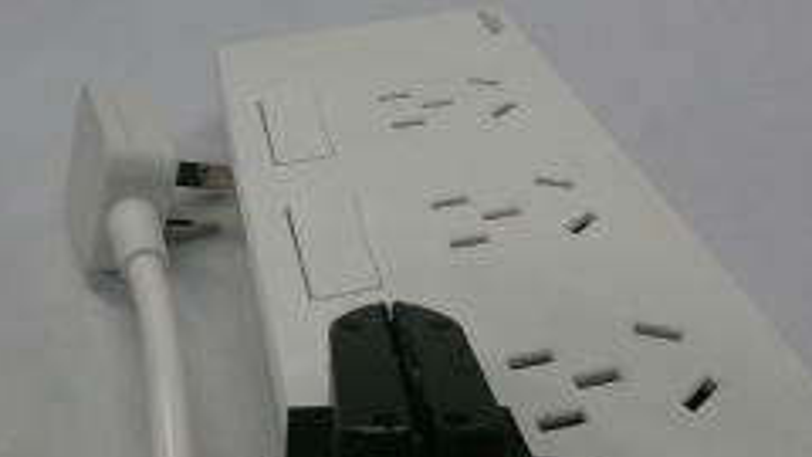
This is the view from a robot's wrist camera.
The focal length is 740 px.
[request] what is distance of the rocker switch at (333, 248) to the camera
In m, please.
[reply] I'd say 0.144 meters.
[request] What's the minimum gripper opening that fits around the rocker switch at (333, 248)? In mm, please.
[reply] 14 millimeters wide.
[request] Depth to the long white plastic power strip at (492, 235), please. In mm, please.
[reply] Roughly 145 millimeters.
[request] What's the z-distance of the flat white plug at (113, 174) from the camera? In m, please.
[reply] About 0.156 meters from the camera.
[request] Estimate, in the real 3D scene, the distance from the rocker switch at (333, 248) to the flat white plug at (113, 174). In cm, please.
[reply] Somewhere around 5.1 centimeters.
